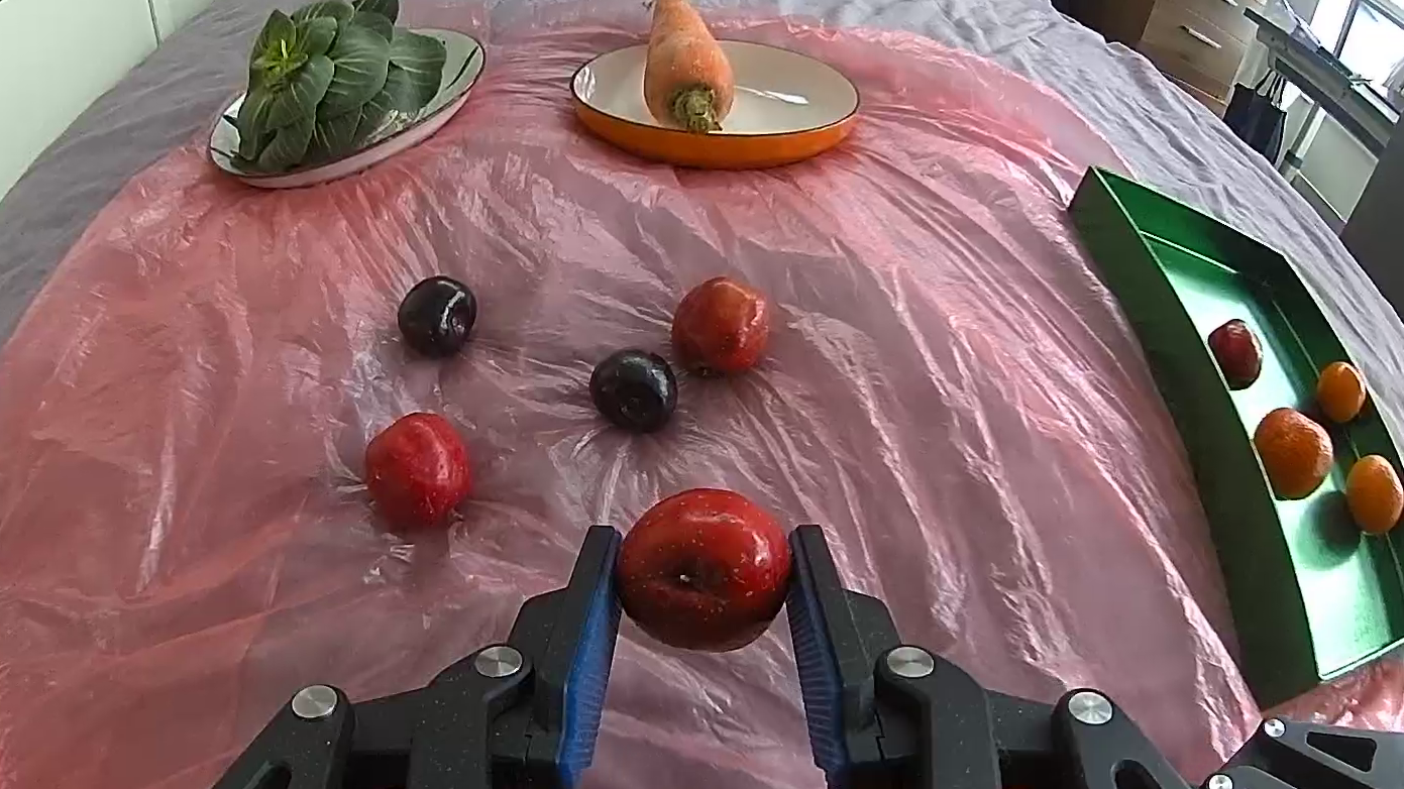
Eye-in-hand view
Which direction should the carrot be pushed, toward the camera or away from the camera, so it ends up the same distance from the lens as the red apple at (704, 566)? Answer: Toward the camera
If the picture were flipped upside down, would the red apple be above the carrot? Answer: Yes
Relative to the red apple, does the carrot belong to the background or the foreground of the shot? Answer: The background
